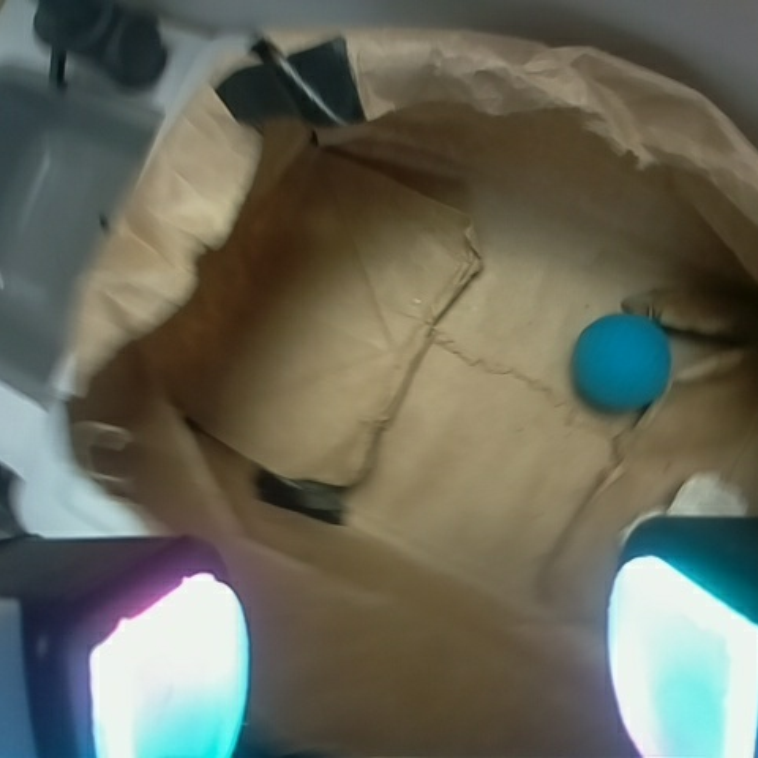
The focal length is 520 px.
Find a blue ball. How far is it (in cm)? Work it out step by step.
Location: (622, 351)
Edges: (572, 362), (670, 362)
Size in the image = 670 - 572 = 98 px
Real size ≈ 3.8 cm
Depth = focal length * real size / size in the image = 520 * 3.8 / 98 = 20.2 cm
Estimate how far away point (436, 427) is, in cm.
24.9
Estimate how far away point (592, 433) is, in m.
0.241
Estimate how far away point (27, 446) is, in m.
0.295
